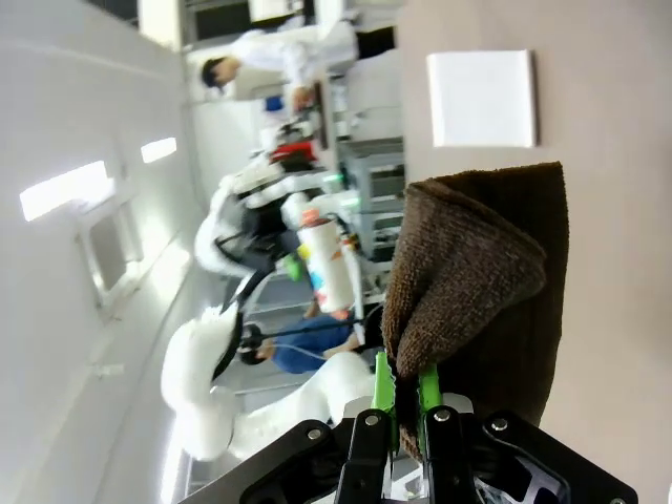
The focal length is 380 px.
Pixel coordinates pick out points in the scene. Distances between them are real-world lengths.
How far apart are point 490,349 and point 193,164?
546.9 centimetres

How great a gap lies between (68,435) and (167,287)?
6.898 ft

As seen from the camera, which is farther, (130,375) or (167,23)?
(167,23)

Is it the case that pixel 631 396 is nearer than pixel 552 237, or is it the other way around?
pixel 552 237

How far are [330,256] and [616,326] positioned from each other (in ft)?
0.99

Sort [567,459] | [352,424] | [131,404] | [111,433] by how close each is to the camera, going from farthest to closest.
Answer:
[131,404]
[111,433]
[352,424]
[567,459]

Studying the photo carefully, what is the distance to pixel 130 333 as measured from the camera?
265.5 centimetres

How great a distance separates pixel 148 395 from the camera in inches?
105.59

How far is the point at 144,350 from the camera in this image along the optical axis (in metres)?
2.82

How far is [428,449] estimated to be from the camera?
0.09 m

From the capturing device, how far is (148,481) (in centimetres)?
225.5

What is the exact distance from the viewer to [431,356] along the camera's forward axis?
125 millimetres

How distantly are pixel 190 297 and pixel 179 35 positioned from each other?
341.8 centimetres

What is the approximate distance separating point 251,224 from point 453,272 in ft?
1.68

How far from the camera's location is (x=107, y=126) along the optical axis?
2641 millimetres

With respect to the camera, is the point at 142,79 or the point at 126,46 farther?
the point at 142,79

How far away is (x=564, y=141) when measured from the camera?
311mm

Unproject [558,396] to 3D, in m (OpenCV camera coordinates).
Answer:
(0.262, 0.153, 0.370)

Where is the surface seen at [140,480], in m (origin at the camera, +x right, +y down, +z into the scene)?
(-1.327, 1.513, 2.148)

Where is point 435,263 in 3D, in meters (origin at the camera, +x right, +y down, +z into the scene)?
(0.034, 0.000, 0.123)

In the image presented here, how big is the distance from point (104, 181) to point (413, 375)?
3.10 metres

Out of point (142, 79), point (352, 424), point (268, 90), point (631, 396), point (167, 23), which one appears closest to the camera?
point (352, 424)

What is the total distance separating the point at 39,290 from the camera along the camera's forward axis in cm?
165.9
